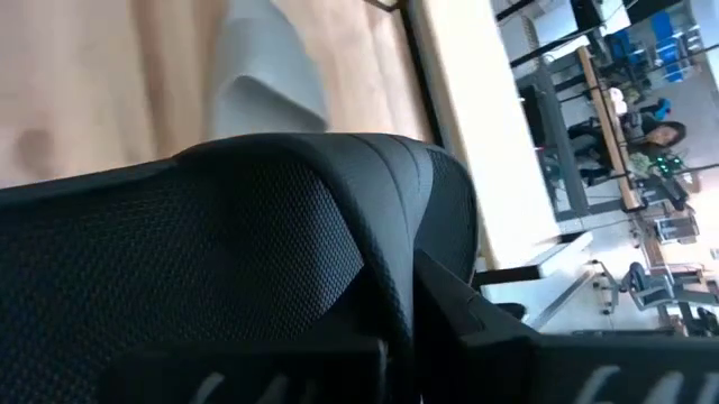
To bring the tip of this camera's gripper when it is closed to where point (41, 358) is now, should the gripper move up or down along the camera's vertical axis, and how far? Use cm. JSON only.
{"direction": "down", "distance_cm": 1.8}

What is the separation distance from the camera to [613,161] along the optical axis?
2688mm

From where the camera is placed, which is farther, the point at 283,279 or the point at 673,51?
the point at 673,51

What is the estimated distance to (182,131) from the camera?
0.287m

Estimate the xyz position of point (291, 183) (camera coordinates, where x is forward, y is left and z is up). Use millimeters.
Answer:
(102, 21, 6)

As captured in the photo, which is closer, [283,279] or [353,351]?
[353,351]

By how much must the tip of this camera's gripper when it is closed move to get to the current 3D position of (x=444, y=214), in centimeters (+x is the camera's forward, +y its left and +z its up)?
(5.0, -2.4, 1.3)

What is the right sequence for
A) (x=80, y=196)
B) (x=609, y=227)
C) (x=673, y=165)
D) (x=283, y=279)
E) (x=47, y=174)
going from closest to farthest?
(x=80, y=196) → (x=283, y=279) → (x=47, y=174) → (x=673, y=165) → (x=609, y=227)

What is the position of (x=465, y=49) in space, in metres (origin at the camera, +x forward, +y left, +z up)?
(0.373, -0.103, 0.158)

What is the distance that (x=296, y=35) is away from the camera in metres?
0.339

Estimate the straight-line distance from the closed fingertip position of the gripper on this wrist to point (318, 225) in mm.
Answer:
27

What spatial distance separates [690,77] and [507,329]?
423.0 centimetres

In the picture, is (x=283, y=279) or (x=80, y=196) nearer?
(x=80, y=196)

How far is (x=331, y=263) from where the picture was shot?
11.0cm

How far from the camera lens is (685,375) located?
3.5 centimetres

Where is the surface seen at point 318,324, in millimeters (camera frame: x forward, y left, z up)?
(63, 8, -21)

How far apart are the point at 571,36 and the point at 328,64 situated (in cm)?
320.3

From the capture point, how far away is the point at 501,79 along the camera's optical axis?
1.438 feet

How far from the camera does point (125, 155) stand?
0.828 ft

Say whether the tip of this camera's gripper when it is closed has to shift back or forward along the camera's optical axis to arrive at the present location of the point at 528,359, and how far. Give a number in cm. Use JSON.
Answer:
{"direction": "back", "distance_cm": 7.2}

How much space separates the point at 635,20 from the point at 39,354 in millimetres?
3684

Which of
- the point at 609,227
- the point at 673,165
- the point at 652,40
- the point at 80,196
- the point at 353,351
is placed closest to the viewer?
the point at 353,351

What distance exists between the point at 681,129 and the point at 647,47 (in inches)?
32.02

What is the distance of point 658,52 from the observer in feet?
9.881

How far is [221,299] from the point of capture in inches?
4.13
